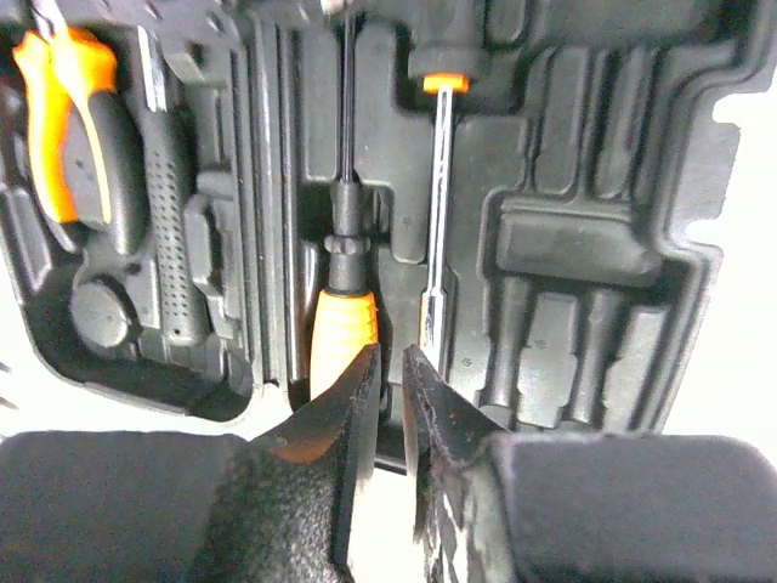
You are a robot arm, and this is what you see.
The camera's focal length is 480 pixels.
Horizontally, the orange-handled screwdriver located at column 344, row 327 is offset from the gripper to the left.
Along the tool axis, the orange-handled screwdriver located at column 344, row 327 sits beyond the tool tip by 2.2 cm.
